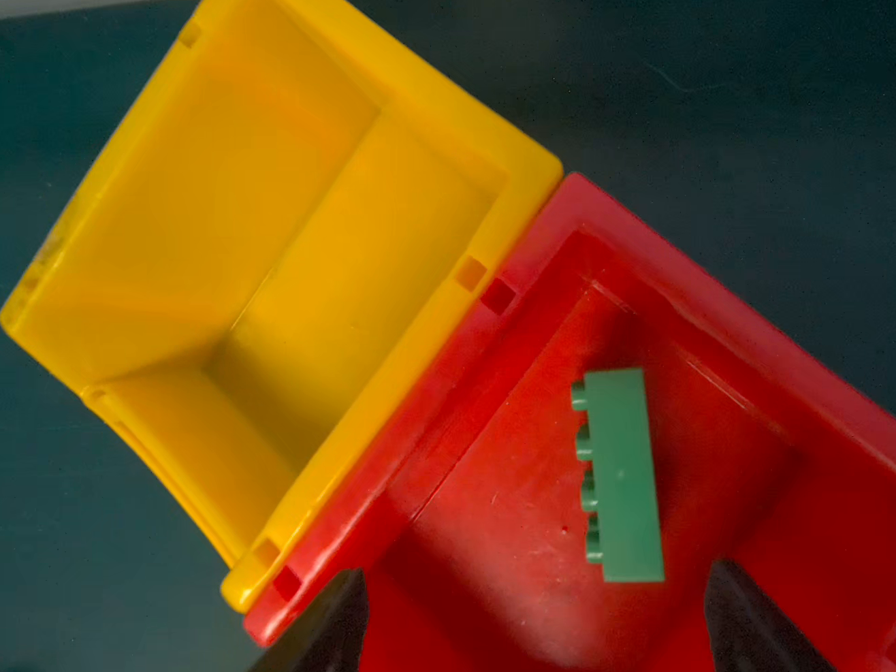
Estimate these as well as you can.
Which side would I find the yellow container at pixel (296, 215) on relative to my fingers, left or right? Left
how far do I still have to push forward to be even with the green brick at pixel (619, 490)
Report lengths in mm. 45 mm
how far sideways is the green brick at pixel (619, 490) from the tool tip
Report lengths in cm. 3.4 cm right
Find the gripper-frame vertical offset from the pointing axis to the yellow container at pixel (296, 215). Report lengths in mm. 43 mm up
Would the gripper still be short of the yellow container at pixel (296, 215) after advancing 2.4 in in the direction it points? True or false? True
